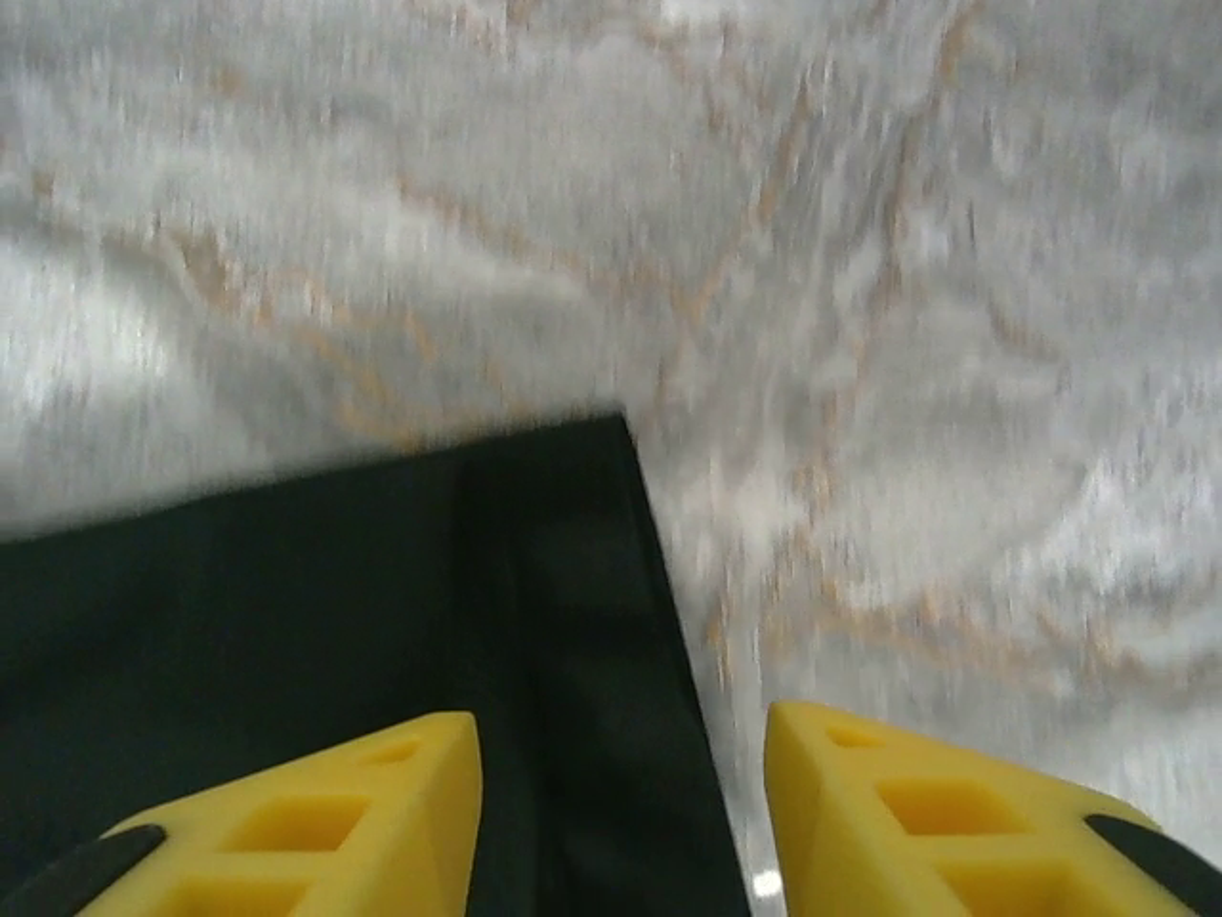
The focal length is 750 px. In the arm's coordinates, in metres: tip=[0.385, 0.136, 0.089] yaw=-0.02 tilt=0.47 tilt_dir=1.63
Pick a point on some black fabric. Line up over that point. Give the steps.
Black fabric: pixel (197, 644)
Going straight down, the gripper lands at: (632, 631)
Gap right in the image ~ -0.093 m
Gap up in the image ~ -0.001 m
Image right, in the arm's axes = (cos(yaw), sin(yaw)) = (cos(-0.02), sin(-0.02)) = (1.000, -0.020)
Image up, in the arm's axes = (-sin(yaw), cos(yaw)) = (0.020, 1.000)
Move = gap right * image right + gap up * image up = -0.093 * (1.000, -0.020) + (-0.001) * (0.020, 1.000) = (-0.093, 0.001) m
Target = tip + move = (0.385, 0.136) + (-0.093, 0.001) = (0.292, 0.137) m
Distance to move = sqrt((-0.093)**2 + 0.001**2) = 0.093 m
Lined up before moving (within 0.02 m)? 0.093 >= 0.02, so no
